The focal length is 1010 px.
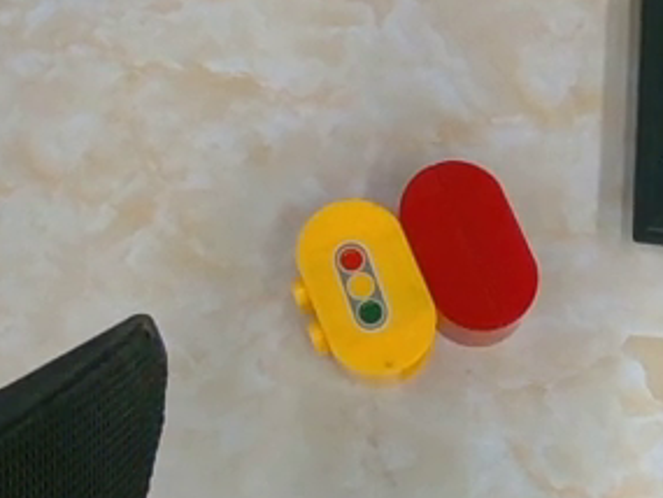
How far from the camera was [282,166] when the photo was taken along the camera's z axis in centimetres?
39.5

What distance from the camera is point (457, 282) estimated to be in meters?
0.345

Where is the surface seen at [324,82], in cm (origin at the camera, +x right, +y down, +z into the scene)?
(-0.2, -6.7, 40.4)

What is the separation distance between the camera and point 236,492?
36.3cm

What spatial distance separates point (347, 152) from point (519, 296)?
95mm

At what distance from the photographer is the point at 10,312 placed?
0.387 metres

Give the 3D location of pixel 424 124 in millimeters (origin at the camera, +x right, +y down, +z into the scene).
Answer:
(38, -49, 396)

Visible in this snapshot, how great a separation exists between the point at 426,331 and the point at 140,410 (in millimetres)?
207

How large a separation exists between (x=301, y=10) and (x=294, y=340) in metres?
0.136

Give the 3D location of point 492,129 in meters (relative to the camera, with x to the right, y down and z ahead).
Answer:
(0.064, -0.048, 0.393)

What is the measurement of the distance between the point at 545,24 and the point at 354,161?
0.098m

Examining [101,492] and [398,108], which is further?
[398,108]

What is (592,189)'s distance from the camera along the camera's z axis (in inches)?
15.08

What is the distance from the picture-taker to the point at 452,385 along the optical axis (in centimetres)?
36.7

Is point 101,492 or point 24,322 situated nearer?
point 101,492

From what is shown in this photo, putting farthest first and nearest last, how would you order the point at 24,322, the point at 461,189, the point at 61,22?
the point at 61,22
the point at 24,322
the point at 461,189

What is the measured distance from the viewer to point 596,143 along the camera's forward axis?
1.273 feet

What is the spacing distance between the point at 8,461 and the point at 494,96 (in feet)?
1.050

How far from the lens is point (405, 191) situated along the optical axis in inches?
14.00

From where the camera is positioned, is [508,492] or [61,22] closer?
[508,492]

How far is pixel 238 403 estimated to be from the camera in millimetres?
371

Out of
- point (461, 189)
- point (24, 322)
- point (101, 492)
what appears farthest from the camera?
point (24, 322)

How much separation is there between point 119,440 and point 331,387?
0.240 metres
